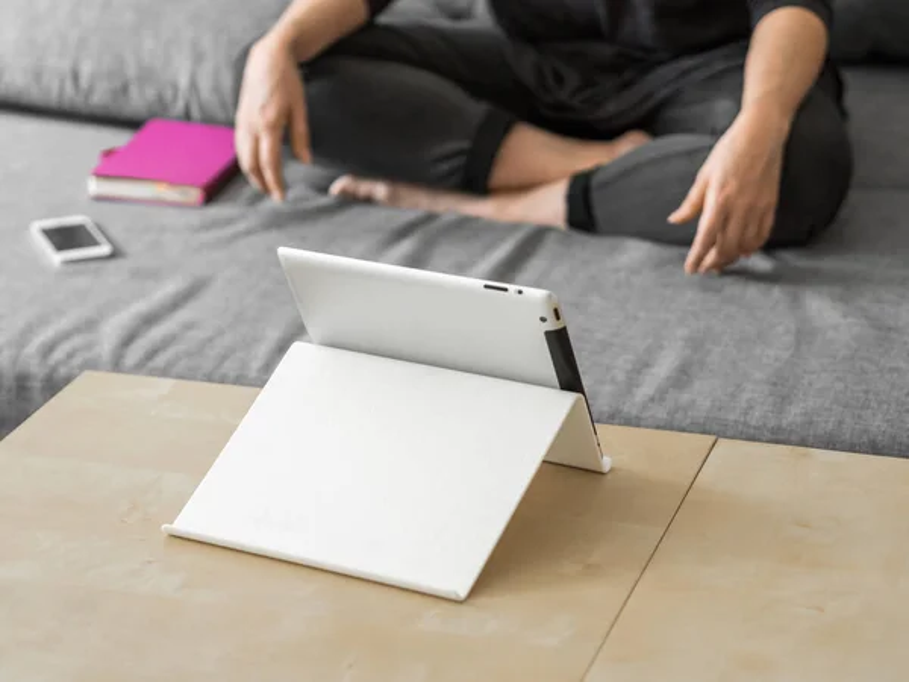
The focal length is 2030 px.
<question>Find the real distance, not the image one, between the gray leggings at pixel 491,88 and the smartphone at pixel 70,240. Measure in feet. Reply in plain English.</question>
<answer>The distance is about 1.7 ft.</answer>
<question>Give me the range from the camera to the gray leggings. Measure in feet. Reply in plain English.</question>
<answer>Approximately 7.5 ft.</answer>
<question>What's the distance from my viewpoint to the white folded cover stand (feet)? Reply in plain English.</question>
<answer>The camera is 5.2 ft from the white folded cover stand.</answer>
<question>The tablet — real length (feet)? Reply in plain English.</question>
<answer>Around 0.8 ft long.</answer>
